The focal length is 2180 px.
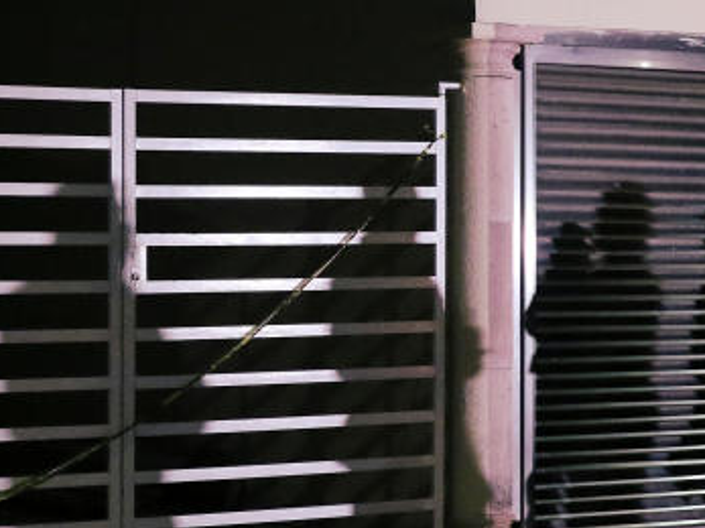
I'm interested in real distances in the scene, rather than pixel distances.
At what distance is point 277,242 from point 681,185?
241cm

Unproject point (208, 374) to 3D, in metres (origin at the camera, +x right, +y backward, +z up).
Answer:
(-0.62, -9.36, -0.48)

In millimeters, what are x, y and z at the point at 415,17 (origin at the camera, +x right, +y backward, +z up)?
(294, -10260, 1155)

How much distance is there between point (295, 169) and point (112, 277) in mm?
2623

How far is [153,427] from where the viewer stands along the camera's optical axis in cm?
901

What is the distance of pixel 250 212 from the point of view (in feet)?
39.3

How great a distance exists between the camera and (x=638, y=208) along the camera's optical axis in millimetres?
10398

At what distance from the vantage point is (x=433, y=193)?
9.70 meters

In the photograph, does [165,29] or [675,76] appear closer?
[675,76]

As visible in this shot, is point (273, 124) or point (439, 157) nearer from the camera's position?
point (439, 157)

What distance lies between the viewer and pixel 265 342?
11.4 meters

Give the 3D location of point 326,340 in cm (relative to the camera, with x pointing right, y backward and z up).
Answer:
(-13, -1109, -39)

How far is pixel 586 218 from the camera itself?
33.6ft

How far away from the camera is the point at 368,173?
10.6 meters

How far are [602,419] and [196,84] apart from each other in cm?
356

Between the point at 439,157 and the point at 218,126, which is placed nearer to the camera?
the point at 439,157

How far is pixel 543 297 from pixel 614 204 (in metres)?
0.61

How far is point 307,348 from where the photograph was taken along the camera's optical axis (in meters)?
11.3

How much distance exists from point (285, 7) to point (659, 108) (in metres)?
2.19

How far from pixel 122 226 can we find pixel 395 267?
1889mm

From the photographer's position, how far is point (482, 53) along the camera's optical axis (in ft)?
32.1
